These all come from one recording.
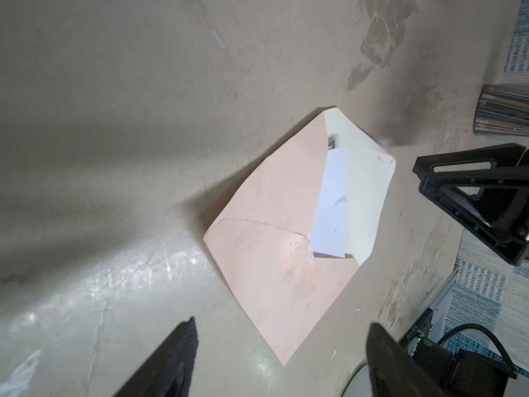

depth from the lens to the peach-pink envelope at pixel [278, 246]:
17.9 centimetres.
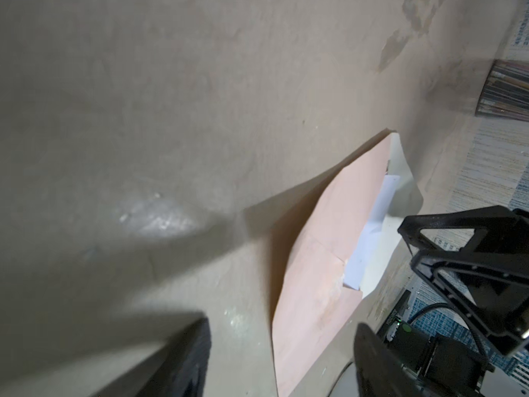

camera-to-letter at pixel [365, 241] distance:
19.9 centimetres.
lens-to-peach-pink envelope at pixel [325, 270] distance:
15.9 centimetres.
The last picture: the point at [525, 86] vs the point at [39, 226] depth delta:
29.0 centimetres.
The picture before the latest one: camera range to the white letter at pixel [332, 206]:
20.6 centimetres.
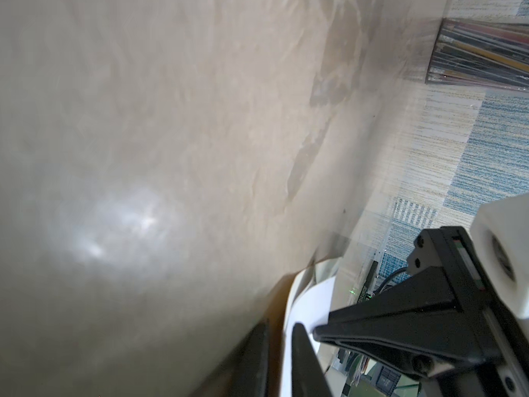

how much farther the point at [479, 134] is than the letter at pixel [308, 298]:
38.7 centimetres.
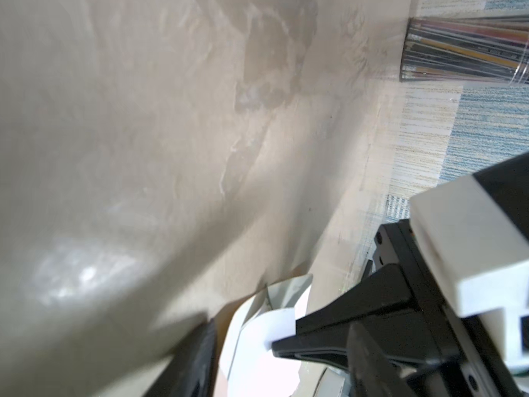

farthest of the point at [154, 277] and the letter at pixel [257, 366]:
The letter at pixel [257, 366].
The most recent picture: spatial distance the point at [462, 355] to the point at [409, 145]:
58.1 centimetres.
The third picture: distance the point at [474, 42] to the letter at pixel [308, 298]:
39.1 centimetres.
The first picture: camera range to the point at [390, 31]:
20.4 centimetres.
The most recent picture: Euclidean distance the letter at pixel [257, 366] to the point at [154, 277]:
9.3 centimetres.
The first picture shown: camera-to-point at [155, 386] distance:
7.1 centimetres.
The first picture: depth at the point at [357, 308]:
29.4 centimetres.
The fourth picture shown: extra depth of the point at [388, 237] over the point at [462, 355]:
3.3 centimetres.
